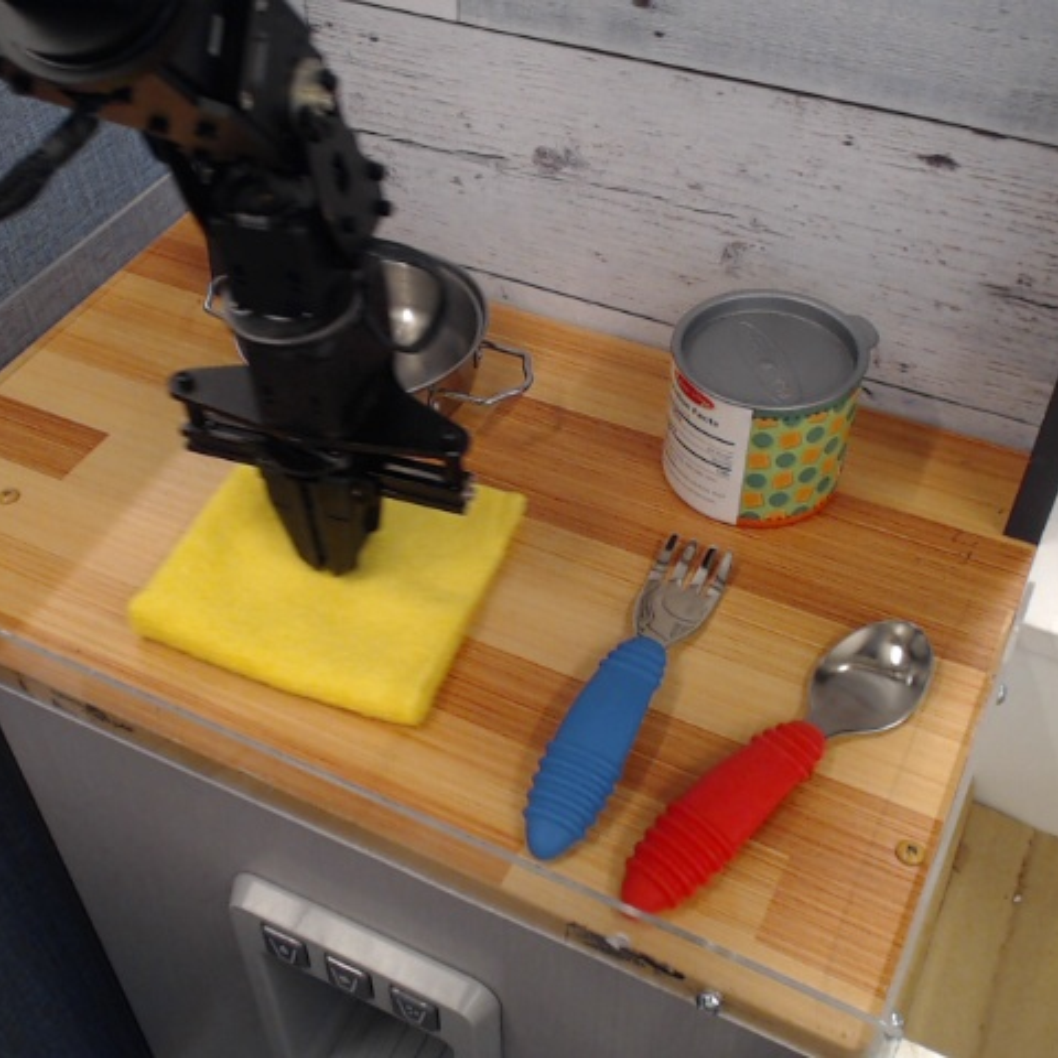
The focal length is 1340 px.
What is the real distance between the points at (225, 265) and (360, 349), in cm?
5.5
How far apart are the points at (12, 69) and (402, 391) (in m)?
0.169
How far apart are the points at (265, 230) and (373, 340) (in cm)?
6.9
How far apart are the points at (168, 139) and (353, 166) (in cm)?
5.0
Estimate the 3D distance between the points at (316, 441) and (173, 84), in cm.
15.2
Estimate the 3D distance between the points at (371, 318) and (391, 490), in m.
0.056
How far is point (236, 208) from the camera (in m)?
0.364
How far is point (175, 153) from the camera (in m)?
0.352
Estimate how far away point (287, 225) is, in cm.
35.9
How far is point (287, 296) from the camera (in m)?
0.378
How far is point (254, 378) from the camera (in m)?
0.408
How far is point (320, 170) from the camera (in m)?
0.343
